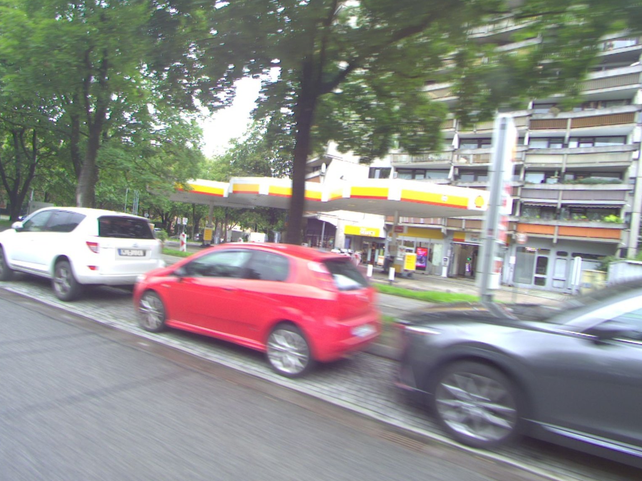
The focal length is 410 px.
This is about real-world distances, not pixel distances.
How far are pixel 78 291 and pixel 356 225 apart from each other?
1369 inches

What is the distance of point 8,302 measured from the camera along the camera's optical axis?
686cm

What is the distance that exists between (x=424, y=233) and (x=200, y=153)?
76.9 feet

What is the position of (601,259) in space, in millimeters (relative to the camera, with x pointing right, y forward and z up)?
(20593, 30849, -1328)

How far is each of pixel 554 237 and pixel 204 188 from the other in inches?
1090

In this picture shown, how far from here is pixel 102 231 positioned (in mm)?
7530

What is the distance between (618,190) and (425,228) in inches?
584

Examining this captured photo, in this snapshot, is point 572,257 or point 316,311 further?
point 572,257

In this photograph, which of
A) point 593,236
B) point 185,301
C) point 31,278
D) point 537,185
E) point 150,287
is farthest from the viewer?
point 537,185

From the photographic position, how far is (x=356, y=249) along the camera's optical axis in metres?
41.7

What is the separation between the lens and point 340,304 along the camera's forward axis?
4830 millimetres

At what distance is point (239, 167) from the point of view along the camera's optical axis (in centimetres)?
5527

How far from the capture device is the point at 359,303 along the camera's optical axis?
512 centimetres

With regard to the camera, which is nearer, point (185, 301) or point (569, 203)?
point (185, 301)

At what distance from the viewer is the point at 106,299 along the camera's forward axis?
7.93m

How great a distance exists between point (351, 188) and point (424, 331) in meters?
19.3

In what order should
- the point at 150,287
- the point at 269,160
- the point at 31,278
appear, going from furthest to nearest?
the point at 269,160 → the point at 31,278 → the point at 150,287

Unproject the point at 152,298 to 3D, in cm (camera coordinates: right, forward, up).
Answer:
(-255, 615, -85)

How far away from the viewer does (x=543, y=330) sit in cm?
354

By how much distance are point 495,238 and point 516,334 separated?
8.76m

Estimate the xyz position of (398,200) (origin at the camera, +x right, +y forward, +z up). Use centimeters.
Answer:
(415, 2234, 204)

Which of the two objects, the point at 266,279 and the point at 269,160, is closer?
the point at 266,279

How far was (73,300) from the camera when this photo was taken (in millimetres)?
7498
